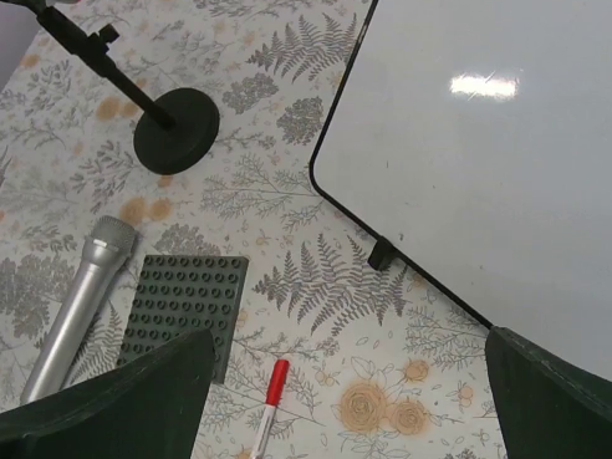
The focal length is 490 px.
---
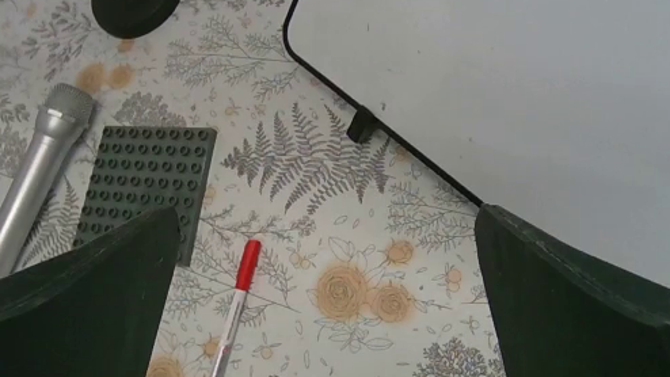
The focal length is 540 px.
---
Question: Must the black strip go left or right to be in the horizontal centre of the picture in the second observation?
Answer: left

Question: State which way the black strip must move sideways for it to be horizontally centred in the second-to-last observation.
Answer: left

